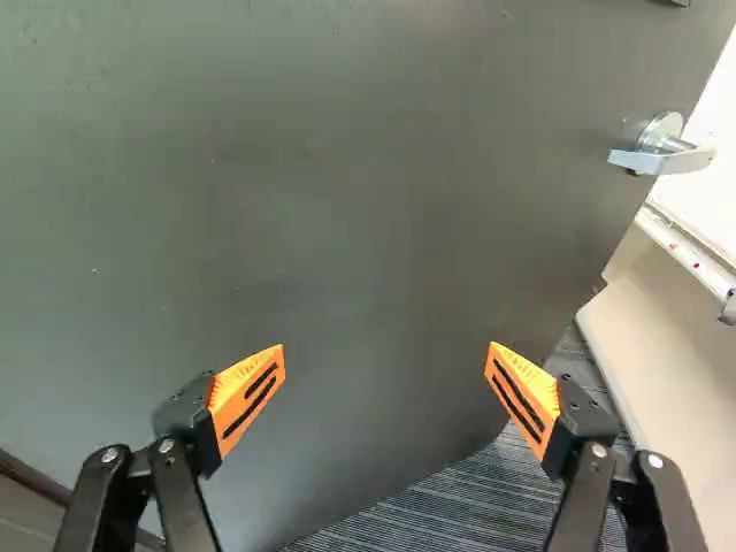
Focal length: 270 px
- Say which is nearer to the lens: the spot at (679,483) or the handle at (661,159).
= spot at (679,483)
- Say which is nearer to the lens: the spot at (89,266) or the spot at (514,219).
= spot at (89,266)
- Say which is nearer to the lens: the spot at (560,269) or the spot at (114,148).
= spot at (114,148)
